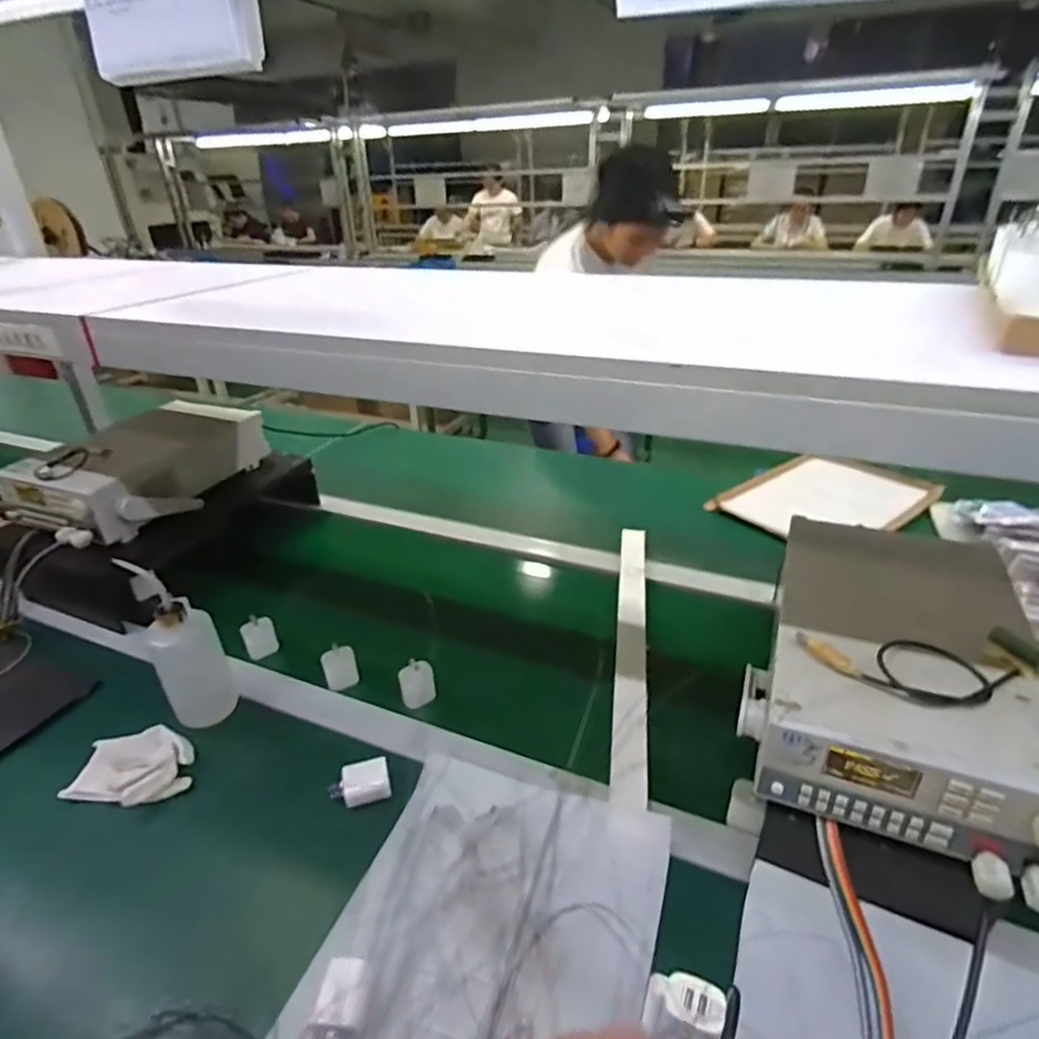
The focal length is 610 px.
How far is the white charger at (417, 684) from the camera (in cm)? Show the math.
Edges: (416, 659), (416, 710)
Real size ≈ 6.5 cm
Size in pixels = 710 - 659 = 51 px
Depth = focal length * real size / size in pixels = 610 * 6.5 / 51 = 77.7 cm
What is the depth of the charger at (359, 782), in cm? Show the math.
Edges: (328, 791), (389, 777)
Real size ≈ 6.9 cm
Size in pixels = sqrt((389 - 328)^2 + (791 - 777)^2) = 63 px
Depth = focal length * real size / size in pixels = 610 * 6.9 / 63 = 66.8 cm
